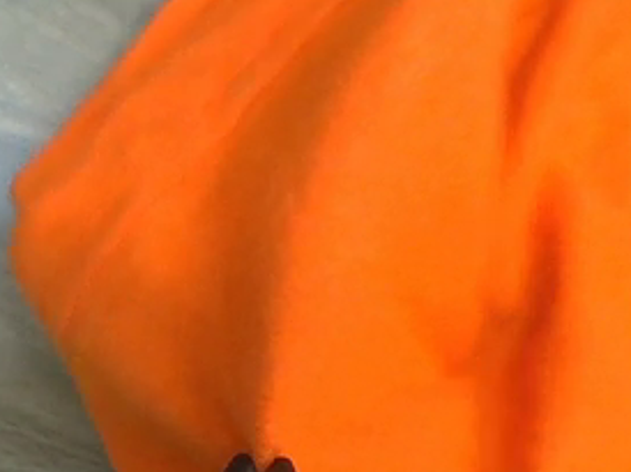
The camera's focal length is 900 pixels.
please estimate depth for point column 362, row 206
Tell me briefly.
About 19.5 cm.
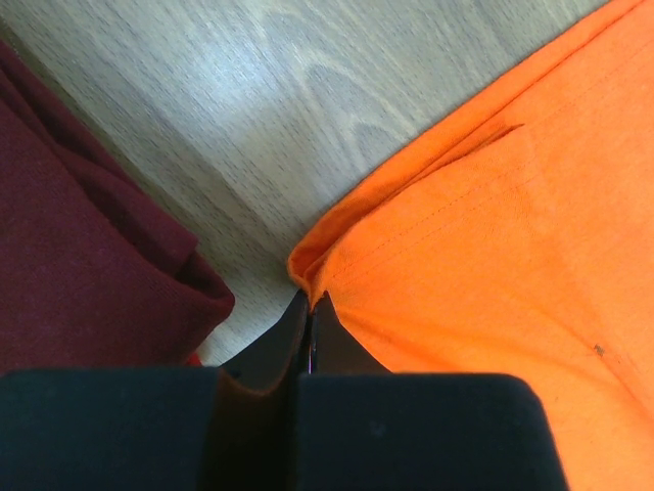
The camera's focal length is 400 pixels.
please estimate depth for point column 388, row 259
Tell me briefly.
About 15.9 cm.
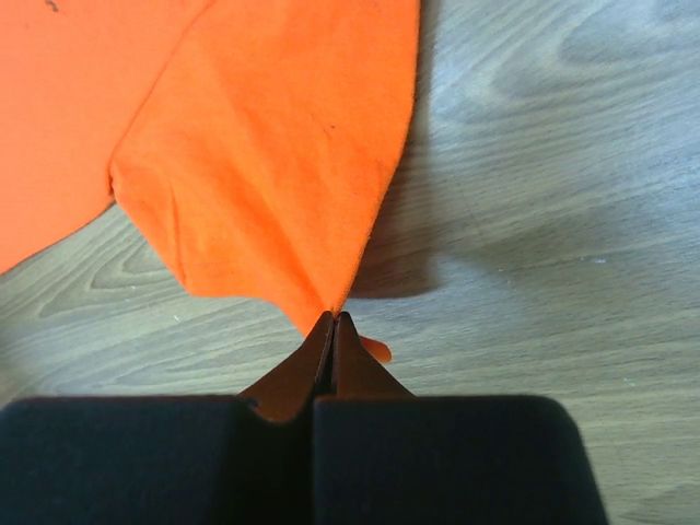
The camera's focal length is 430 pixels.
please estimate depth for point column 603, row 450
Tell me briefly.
About 17.2 cm.
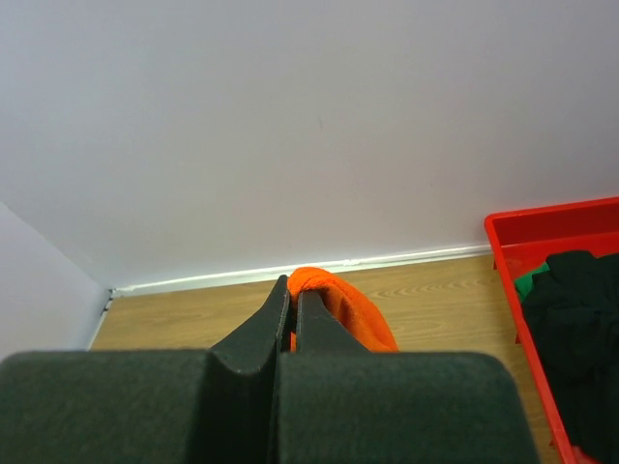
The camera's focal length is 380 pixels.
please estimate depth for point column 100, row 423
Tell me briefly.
About 3.0 cm.
